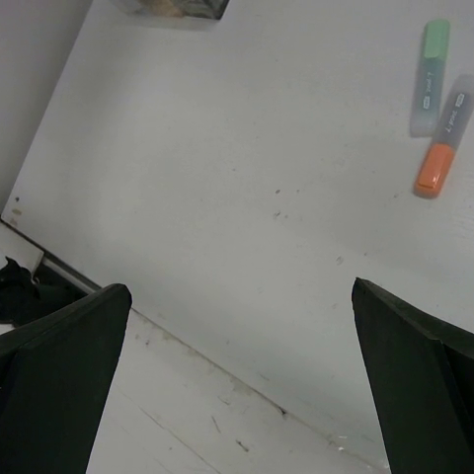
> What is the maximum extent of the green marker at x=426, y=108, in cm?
11.8 cm
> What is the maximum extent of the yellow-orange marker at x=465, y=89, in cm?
12.6 cm
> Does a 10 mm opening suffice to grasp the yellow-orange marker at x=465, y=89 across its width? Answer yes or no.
no
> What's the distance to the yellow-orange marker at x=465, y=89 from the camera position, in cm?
36.6 cm
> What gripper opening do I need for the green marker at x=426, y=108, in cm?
2.5 cm
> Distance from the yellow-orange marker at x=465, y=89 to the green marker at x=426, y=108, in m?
0.038 m
